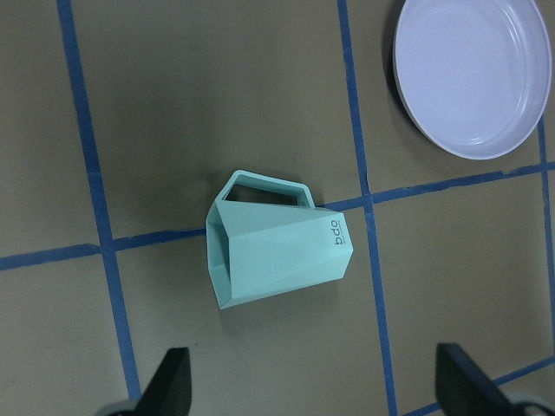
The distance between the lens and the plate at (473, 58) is 16.8 inches.
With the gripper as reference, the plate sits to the right.
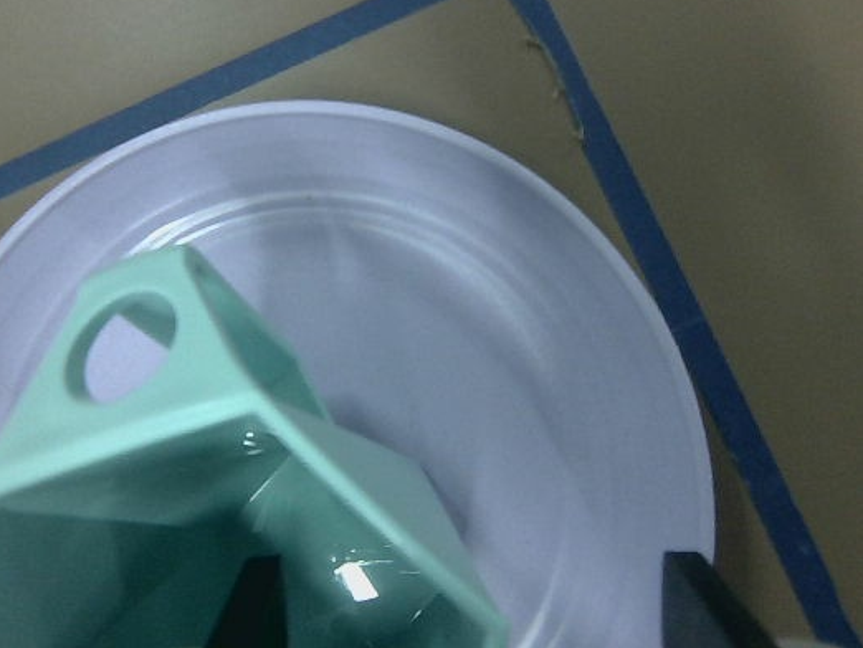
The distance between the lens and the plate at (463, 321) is 7.9 inches.
